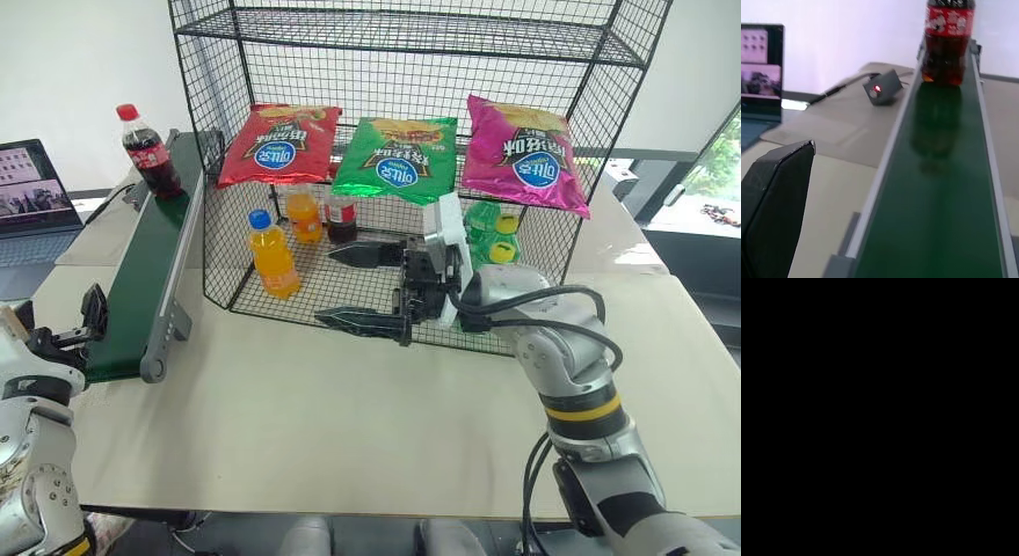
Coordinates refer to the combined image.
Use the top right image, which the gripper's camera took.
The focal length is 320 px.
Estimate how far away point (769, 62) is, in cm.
76.3
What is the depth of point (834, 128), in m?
0.49
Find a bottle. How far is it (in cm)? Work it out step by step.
Pixel: (948, 22)
Edge pixels: (925, 16), (972, 21)
Apparent size = sqrt((972 - 925)^2 + (21 - 16)^2) = 47 px
Physical size ≈ 5.6 cm
Depth = focal length * physical size / apparent size = 320 * 5.6 / 47 = 38.1 cm
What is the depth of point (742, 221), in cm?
6.2
